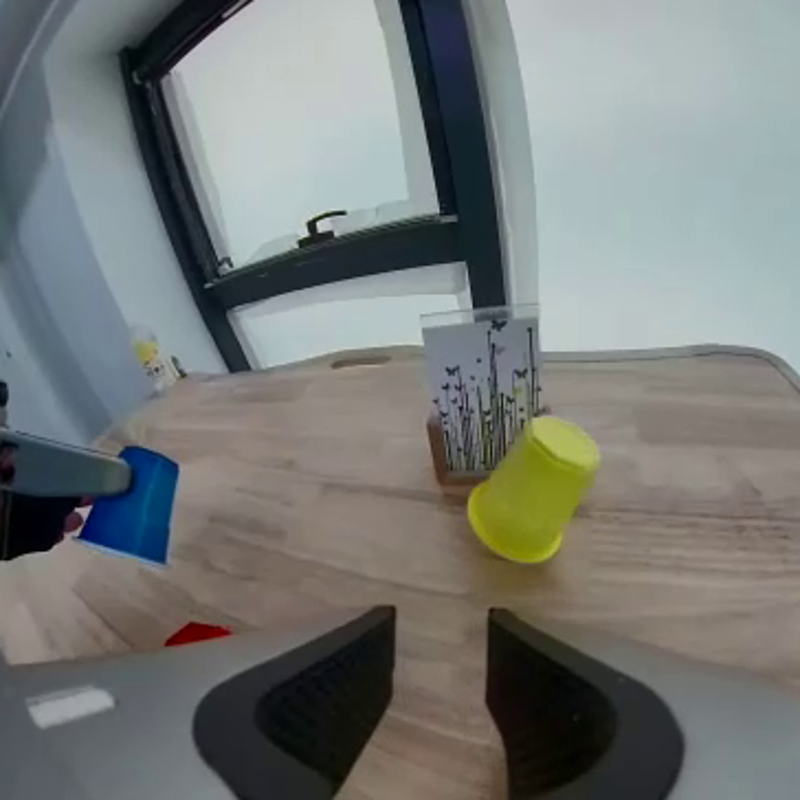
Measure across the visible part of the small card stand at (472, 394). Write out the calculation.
True size ≈ 8.6 cm
Endpoints: (432, 398), (539, 389)
Size in the image = √((539 - 432)² + (398 - 389)²) = 107 px
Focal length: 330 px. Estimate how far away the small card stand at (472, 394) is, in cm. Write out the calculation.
Distance from the camera = focal length × true size / size in the image = 330 × 8.6 / 107 = 26.5 cm
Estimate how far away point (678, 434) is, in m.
0.290
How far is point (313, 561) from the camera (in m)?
0.254
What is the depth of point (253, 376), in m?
0.619
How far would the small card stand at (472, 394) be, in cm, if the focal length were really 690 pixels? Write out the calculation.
Distance from the camera = focal length × true size / size in the image = 690 × 8.6 / 107 = 55.5 cm
